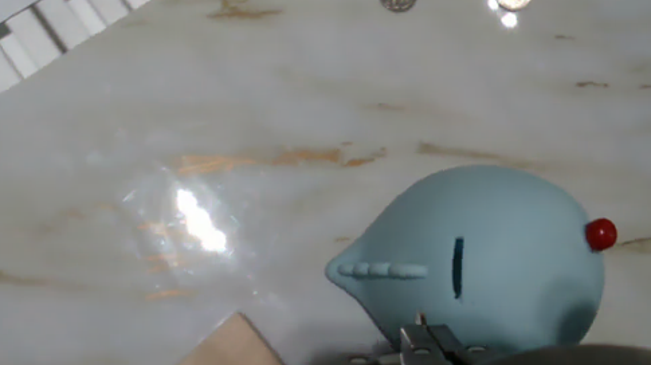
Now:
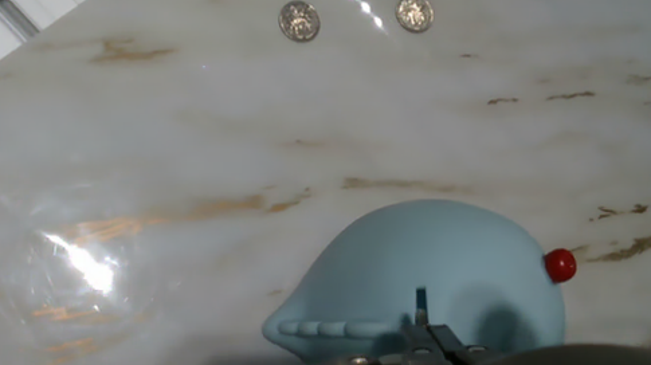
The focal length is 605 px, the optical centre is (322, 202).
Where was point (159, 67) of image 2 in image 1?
[265, 27]
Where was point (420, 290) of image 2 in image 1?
[459, 239]
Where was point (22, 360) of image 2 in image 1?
[127, 261]
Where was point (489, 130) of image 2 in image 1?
[573, 112]
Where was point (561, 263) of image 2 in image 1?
[601, 232]
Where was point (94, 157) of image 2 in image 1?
[202, 100]
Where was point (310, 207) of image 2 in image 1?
[385, 166]
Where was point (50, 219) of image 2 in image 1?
[161, 149]
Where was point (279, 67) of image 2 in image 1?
[373, 35]
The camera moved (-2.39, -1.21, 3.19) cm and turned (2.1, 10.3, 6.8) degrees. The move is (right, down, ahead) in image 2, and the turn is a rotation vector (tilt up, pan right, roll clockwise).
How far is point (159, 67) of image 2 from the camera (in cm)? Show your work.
In image 1: (265, 27)
Lens distortion: small
Without the rotation = (265, 27) rotated by (-2.1, -10.3, -6.8) degrees = (134, 60)
Parallax in x = 134 - 159 = -25 px
Pixels from centre = 134 - 322 = -188 px
Depth = (focal length · move right - pixels from centre · move ahead) / parallax = (605 · (-2.39) - (-188) · 3.19) / (-25) = (-1445.95 - (-599.72)) / (-25) = -846.23 / (-25) = 33.8 cm
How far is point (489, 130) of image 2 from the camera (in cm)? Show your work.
In image 1: (573, 112)
Lens distortion: small
Without the rotation = (573, 112) rotated by (-2.1, -10.3, -6.8) degrees = (442, 118)
Parallax in x = 442 - 489 = -47 px
Pixels from centre = 442 - 322 = 120 px
Depth = (focal length · move right - pixels from centre · move ahead) / parallax = (605 · (-2.39) - 120 · 3.19) / (-47) = (-1445.95 - 382.8) / (-47) = -1828.75 / (-47) = 38.9 cm
